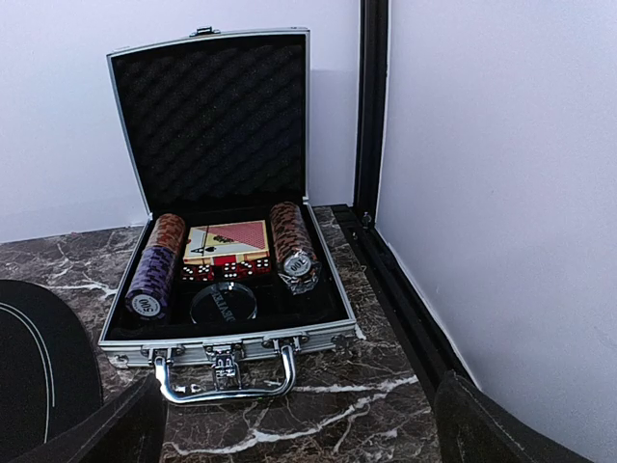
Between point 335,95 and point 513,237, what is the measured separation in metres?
0.299

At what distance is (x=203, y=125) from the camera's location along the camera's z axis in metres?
0.333

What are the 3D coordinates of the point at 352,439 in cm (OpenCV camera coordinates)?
(3.5, 13.9, 19.1)

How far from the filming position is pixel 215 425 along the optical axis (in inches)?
7.86

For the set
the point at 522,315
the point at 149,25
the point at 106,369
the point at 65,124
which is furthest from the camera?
the point at 65,124

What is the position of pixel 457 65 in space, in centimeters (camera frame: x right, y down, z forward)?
(13.5, -14.3, 23.6)

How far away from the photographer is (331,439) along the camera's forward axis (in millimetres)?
191

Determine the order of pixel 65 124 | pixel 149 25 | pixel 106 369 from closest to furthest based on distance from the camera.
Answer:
pixel 106 369, pixel 149 25, pixel 65 124

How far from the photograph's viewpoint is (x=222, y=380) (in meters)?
0.220

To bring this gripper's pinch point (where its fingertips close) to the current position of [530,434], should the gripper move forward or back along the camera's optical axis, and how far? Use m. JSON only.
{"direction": "back", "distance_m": 0.041}

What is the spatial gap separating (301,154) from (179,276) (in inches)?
7.43

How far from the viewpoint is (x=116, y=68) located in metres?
0.269

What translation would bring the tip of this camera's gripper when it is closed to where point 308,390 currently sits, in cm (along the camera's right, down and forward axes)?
(0.6, 6.5, 13.3)

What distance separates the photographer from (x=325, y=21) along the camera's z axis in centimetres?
35.7

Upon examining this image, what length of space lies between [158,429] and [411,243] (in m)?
0.349

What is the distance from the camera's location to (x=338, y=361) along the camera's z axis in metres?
0.249

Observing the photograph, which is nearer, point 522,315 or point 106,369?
point 522,315

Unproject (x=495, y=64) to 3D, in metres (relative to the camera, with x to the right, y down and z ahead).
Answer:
(0.144, -0.123, 0.192)

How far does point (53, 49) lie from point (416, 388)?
21.71 inches

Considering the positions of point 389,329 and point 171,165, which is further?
point 171,165

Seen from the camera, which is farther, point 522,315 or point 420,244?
point 420,244

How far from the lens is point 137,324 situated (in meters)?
0.259

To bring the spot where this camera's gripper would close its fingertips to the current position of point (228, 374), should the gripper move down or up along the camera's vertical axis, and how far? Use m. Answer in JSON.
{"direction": "down", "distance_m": 0.052}

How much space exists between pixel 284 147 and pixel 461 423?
331 millimetres

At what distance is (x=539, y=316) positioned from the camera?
7.34 inches

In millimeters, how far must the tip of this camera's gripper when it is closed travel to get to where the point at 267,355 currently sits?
160

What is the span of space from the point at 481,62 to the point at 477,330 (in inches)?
8.96
